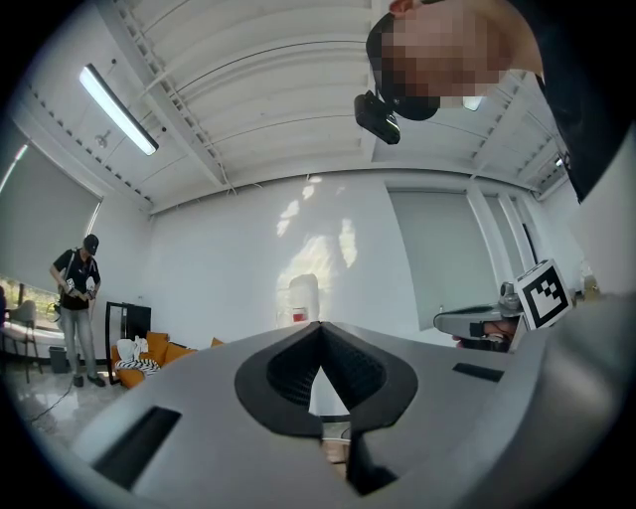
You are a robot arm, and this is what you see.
The distance from the camera to the spot at (259,200) is 1.90 meters.
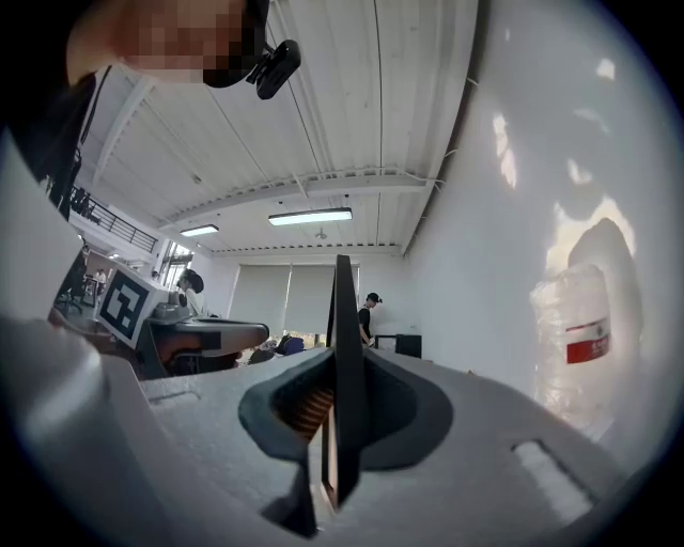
The distance from the camera to the spot at (401,235) is 3.26 meters.
